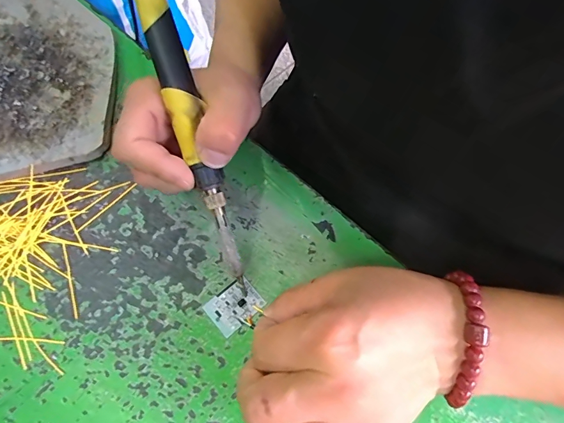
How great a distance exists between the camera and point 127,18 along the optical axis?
67.7 centimetres

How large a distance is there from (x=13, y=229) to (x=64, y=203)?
0.116 feet

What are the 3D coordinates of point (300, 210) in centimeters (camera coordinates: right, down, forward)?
(1.3, -0.1, 26.8)

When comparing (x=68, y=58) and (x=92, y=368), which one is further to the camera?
(x=68, y=58)

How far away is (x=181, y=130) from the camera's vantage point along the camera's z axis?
8.18 inches

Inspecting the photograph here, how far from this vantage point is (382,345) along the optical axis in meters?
0.17

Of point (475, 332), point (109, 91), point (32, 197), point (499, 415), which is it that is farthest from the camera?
point (109, 91)

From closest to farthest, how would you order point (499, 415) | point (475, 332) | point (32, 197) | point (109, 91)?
point (475, 332) < point (499, 415) < point (32, 197) < point (109, 91)

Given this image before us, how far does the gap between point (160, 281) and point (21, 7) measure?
0.934ft

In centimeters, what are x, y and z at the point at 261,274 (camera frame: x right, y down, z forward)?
(-1.3, 4.1, 24.6)

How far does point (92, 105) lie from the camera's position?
290 mm

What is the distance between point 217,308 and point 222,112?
0.12m

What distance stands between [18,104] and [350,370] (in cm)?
30.2

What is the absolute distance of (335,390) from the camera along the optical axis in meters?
0.16

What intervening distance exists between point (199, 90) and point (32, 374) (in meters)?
0.19

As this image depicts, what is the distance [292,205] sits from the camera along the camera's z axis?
0.884 ft

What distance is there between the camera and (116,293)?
24.1 cm

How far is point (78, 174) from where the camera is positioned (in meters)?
0.28

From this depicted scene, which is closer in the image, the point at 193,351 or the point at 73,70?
the point at 193,351

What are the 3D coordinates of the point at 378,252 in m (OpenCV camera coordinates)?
(0.064, 0.028, 0.254)

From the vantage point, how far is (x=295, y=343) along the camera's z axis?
17.5cm

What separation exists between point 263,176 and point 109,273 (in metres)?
0.12
